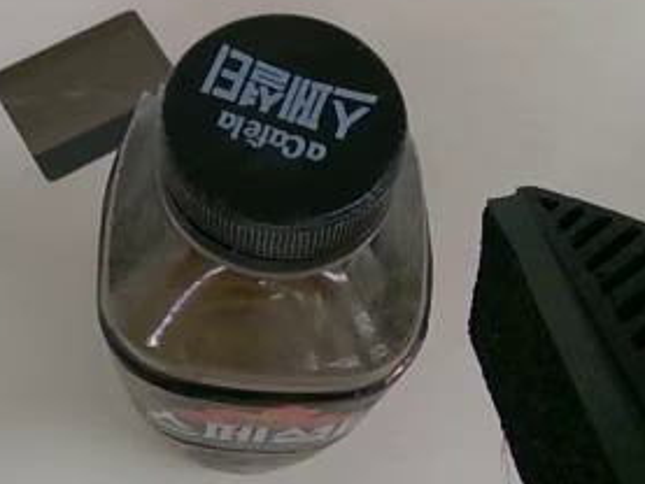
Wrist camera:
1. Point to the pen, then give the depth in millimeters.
I can't tell, because I don't see any pen.
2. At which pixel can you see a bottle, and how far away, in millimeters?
264,292, 149 mm
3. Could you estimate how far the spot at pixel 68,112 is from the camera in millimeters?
323 mm, roughly.
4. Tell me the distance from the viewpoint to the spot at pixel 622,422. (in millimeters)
86 mm.
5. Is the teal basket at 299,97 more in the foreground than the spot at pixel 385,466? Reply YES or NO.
No teal basket in view, so I can't say.
